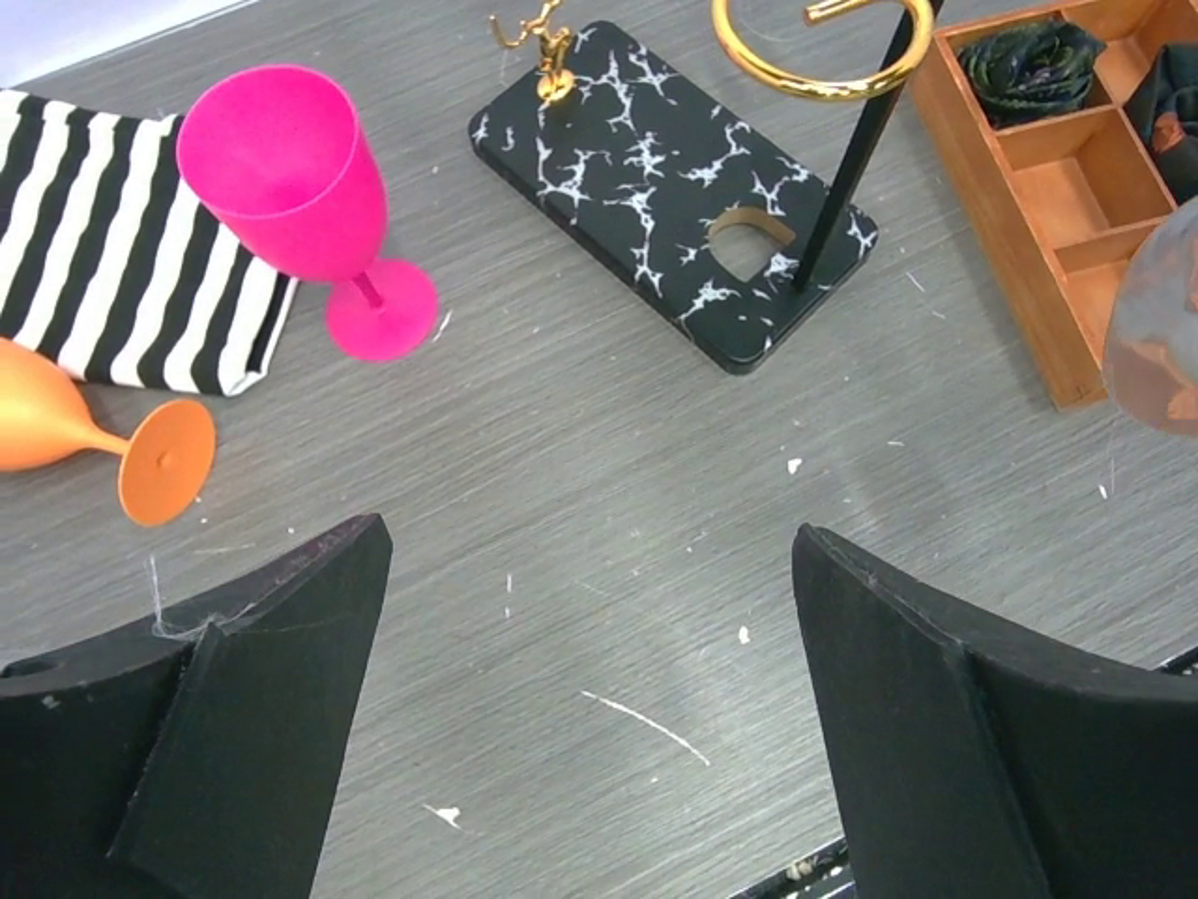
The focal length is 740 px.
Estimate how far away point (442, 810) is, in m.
0.394
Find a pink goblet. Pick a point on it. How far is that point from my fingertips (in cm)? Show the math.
Where the fingertips would meet: pixel (587, 536), depth ≈ 14.9 cm
Pink goblet: pixel (276, 158), depth ≈ 37.5 cm
Ahead = object depth − fingertip depth = 37.5 − 14.9 = 22.6 cm
Right of the fingertips ≈ -16.4 cm
Down from the fingertips ≈ -16.9 cm
Total distance = √(ahead² + right² + down²) = √(22.6² + (-16.4)² + (-16.9)²) = 32.6 cm
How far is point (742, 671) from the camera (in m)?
0.411
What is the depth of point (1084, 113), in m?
0.456
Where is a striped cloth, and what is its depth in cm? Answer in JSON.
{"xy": [131, 289], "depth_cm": 48.5}
